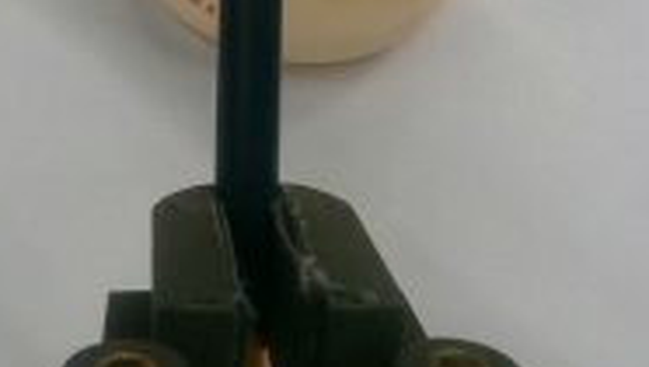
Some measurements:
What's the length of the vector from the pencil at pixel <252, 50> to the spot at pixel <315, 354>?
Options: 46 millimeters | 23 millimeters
46 millimeters

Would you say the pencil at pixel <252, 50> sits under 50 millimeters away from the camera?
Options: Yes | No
No

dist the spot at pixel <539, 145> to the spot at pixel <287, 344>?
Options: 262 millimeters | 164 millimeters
164 millimeters

